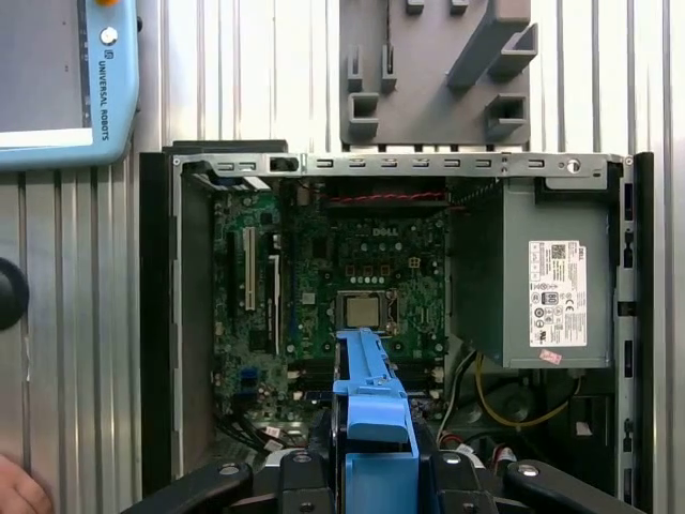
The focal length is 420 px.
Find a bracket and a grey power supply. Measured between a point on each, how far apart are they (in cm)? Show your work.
Bracket: pixel (369, 412), depth ≈ 12.4 cm
Grey power supply: pixel (535, 277), depth ≈ 30.7 cm
Gap in the image plane ≈ 13.7 cm
Depth gap = 30.7 − 12.4 = 18.3 cm
Distance = √(gap in the image plane² + depth gap²) = √(13.7² + 18.3²) = 22.9 cm
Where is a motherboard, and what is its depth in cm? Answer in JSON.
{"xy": [353, 277], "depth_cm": 44.0}
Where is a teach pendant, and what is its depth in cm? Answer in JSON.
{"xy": [64, 86], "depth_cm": 42.8}
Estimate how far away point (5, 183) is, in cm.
45.9
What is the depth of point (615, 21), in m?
0.465
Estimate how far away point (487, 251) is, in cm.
34.2
